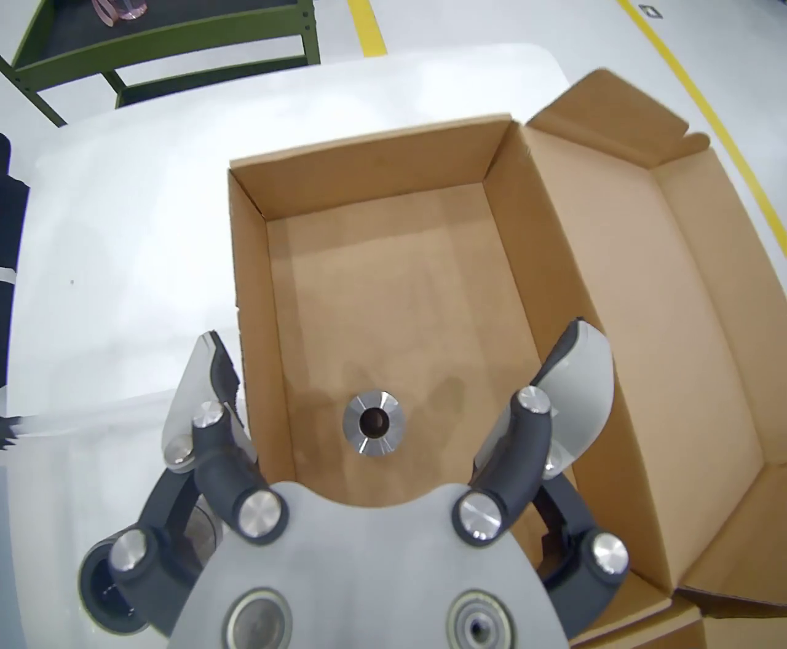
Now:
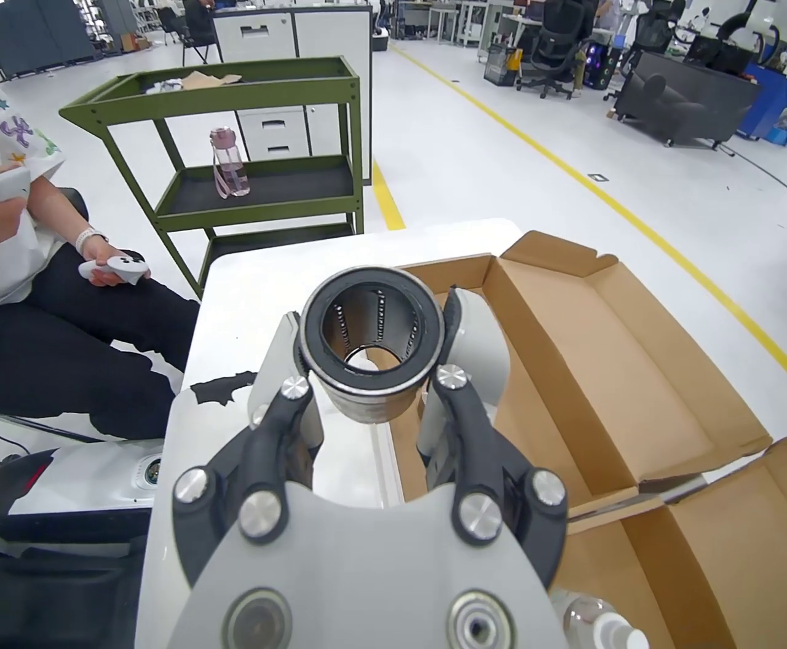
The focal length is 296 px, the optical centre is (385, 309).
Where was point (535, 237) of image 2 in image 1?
[602, 85]
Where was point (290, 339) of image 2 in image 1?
moved
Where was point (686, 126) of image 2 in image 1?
out of view
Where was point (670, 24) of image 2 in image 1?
out of view
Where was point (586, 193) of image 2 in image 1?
[635, 32]
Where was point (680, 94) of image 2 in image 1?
out of view
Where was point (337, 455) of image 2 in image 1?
hidden
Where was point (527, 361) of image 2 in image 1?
[537, 326]
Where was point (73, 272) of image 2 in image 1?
out of view
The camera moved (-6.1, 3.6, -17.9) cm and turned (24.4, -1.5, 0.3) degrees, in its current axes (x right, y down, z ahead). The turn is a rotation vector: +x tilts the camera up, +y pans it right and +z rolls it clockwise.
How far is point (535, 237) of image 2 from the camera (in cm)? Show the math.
Match in image 1: (602, 85)
Lens distortion: too large to triangulate
Depth by eye ≈ 41.0 cm
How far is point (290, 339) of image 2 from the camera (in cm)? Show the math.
Match in image 1: it moved, so can't triangulate
Depth by eye ≈ 10.7 cm
